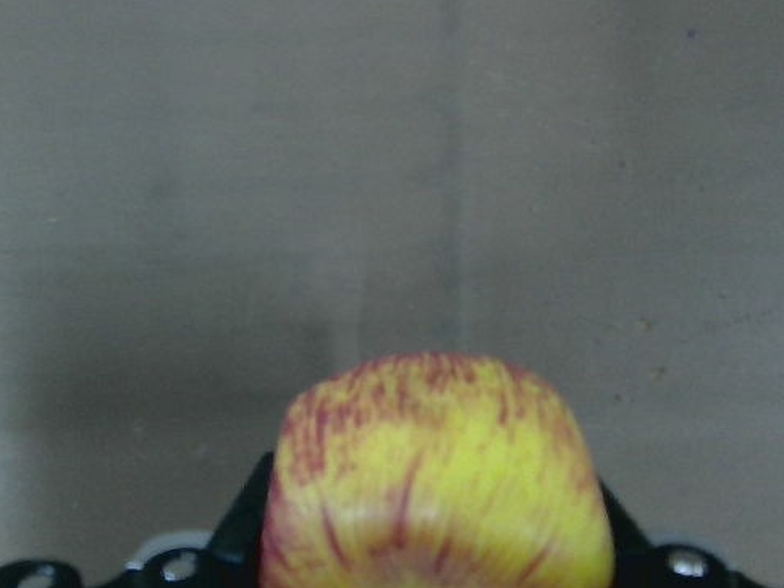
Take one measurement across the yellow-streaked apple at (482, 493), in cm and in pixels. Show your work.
Physical span: about 5.2 cm
Opposite edges: (269, 493), (600, 493)
Apparent span = 600 - 269 = 331 px
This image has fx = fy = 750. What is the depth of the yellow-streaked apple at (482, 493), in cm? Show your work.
Distance = focal length * physical span / apparent span = 750 * 5.2 / 331 = 11.8 cm
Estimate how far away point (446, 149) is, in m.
0.185
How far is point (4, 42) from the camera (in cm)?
18.0
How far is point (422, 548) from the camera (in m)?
0.108
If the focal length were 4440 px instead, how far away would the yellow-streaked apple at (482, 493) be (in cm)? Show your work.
Distance = focal length * physical span / apparent span = 4440 * 5.2 / 331 = 69.8 cm
